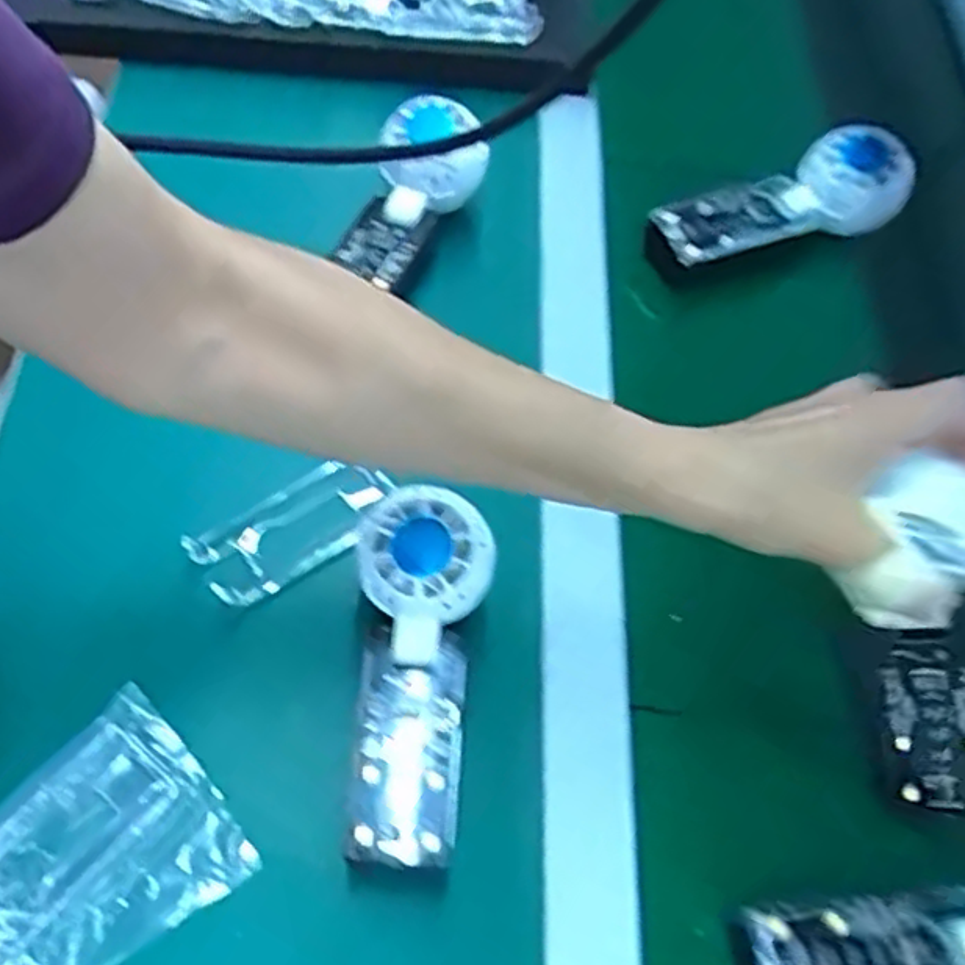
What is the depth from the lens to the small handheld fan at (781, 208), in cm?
55.4
